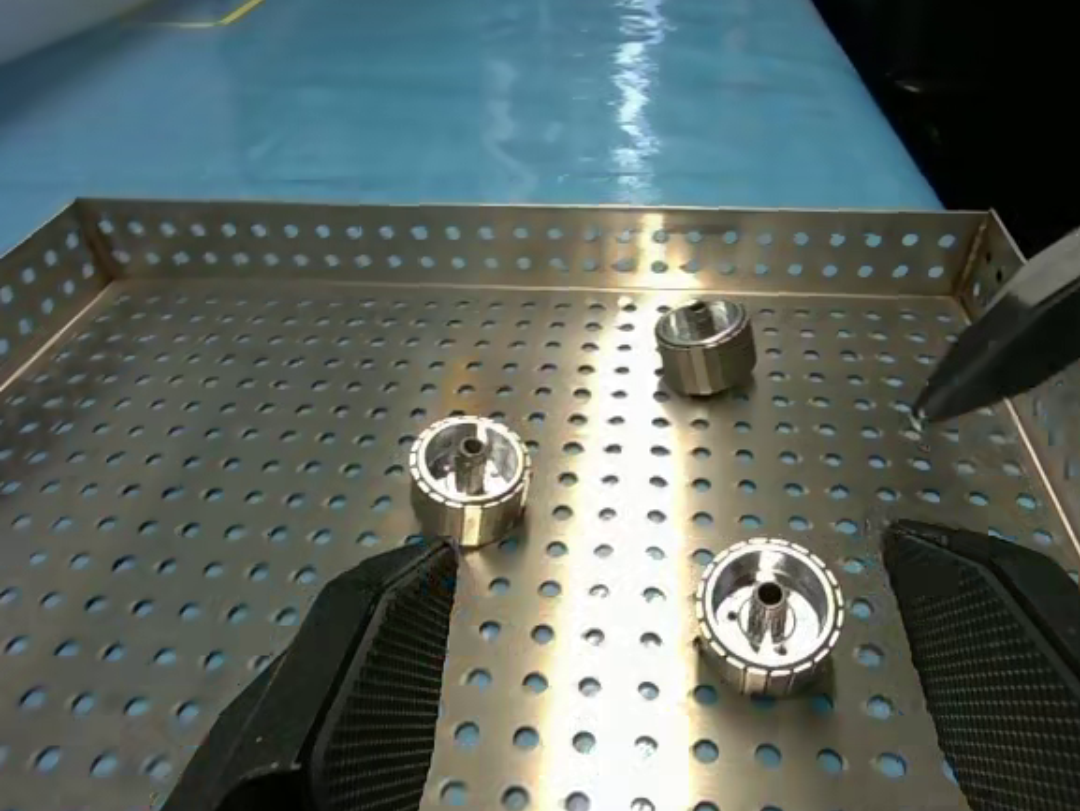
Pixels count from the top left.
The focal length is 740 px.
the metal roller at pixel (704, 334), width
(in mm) 33 mm
